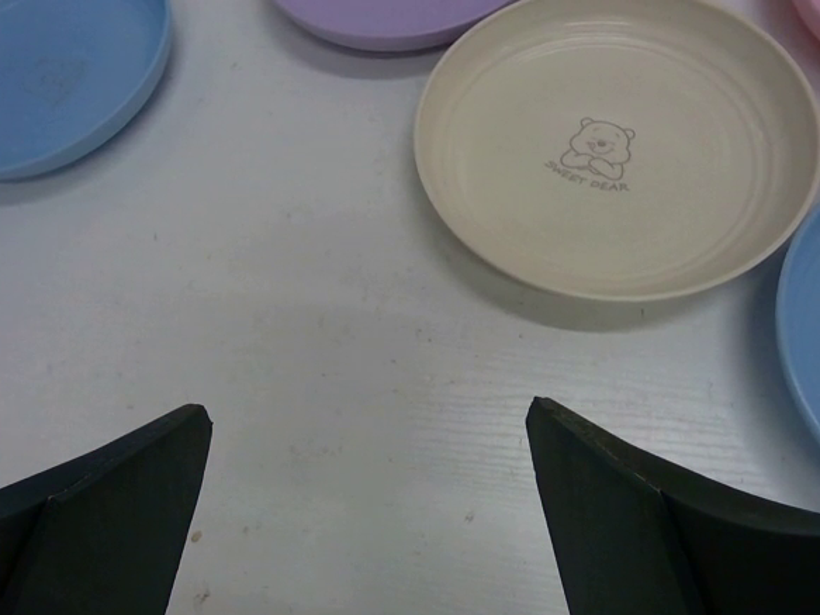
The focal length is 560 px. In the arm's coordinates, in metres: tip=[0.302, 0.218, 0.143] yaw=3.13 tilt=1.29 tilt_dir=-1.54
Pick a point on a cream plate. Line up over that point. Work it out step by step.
Cream plate: pixel (616, 141)
Spot straight below the gripper: (414, 485)
Error right in the picture ~ 0.118 m
Error up in the picture ~ 0.181 m
Picture right, in the arm's axes = (cos(yaw), sin(yaw)) = (cos(3.13), sin(3.13)) = (-1.000, 0.012)
Picture up, in the arm's axes = (-sin(yaw), cos(yaw)) = (-0.012, -1.000)
Move = error right * picture right + error up * picture up = 0.118 * (-1.000, 0.012) + 0.181 * (-0.012, -1.000) = (-0.120, -0.180) m
Goal = tip + move = (0.302, 0.218) + (-0.120, -0.180) = (0.182, 0.038) m
Length of the move = sqrt((-0.120)**2 + (-0.180)**2) = 0.216 m
Lined up before moving (within 0.02 m)? 0.216 >= 0.02, so no
